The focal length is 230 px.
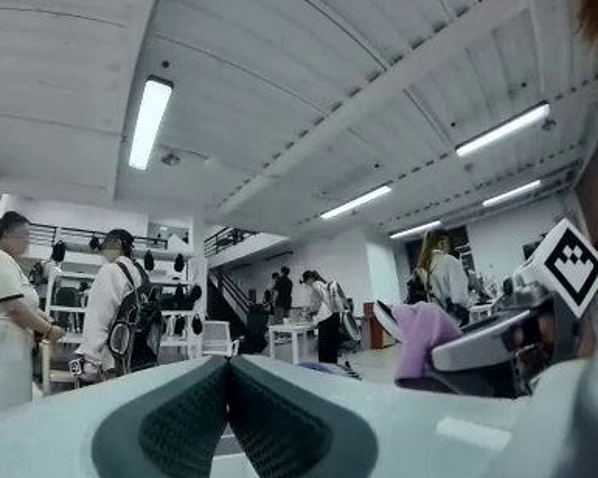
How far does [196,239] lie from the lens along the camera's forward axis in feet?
11.93

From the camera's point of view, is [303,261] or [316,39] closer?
[316,39]

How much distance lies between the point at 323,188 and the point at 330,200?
524 mm

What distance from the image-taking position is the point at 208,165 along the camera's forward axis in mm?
2387

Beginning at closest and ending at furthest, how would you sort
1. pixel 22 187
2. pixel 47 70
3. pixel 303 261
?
pixel 47 70 < pixel 22 187 < pixel 303 261

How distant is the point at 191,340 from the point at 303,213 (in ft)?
10.53

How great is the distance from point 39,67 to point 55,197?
219.6 cm

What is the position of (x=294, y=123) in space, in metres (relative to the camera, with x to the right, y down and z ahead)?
(-0.004, -1.256, 2.448)

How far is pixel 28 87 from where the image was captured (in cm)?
93.2

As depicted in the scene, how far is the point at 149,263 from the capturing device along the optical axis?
2.52 metres

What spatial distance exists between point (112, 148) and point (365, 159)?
3.25 m

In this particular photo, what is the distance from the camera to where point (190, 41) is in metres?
1.30

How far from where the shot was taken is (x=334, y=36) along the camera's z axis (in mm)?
1551

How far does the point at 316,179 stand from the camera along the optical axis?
12.060 ft

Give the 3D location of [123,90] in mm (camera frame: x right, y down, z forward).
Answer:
(-1301, -1220, 1314)

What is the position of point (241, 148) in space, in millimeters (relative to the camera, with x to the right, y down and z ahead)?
(-654, -1113, 2677)

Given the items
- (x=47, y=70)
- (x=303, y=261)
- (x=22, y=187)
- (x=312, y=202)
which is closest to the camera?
(x=47, y=70)

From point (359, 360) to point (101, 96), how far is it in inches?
208.15

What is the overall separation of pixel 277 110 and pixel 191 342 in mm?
3071

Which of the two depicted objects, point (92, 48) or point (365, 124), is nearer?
point (92, 48)

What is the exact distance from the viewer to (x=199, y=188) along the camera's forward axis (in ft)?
11.12

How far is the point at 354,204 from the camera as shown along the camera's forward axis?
11.929 ft

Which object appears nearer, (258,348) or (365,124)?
(365,124)
